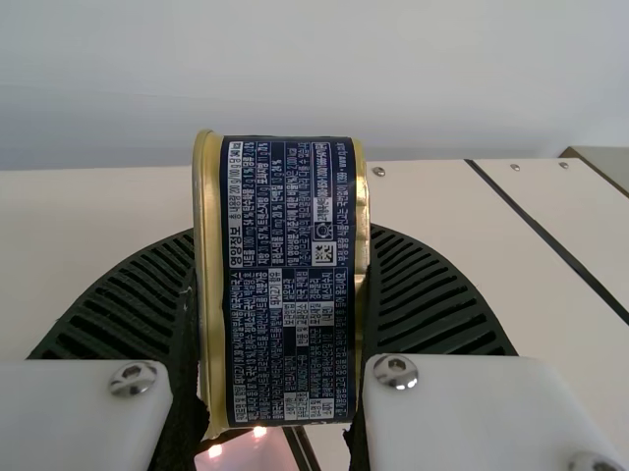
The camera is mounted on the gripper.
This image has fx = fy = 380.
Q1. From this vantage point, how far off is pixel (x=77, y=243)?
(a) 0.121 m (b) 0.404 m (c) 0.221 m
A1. (c)

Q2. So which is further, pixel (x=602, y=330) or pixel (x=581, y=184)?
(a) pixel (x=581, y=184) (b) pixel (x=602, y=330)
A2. (a)

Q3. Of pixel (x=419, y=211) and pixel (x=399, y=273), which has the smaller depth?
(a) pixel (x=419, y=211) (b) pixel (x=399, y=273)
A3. (b)

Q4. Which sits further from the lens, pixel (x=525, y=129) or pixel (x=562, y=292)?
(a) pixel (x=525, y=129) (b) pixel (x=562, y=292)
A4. (a)

